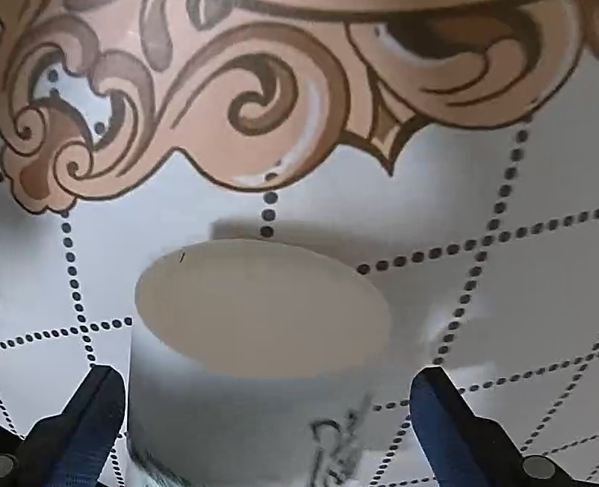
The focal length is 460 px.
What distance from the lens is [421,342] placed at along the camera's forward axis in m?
0.114

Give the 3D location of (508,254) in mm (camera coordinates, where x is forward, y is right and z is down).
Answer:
(98, 48, 2)

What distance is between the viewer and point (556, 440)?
5.18 inches

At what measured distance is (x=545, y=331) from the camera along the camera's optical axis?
0.108 metres

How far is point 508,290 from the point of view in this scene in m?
0.103

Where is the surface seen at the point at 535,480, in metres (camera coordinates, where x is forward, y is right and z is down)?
(0.069, 0.045, 0.043)

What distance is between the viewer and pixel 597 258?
0.095m

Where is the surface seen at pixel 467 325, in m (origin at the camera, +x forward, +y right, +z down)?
(0.110, 0.043, 0.020)

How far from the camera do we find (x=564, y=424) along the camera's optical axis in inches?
4.97

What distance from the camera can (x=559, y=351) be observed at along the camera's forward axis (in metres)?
0.111

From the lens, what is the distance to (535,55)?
75 millimetres

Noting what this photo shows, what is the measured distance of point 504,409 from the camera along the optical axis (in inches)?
4.94
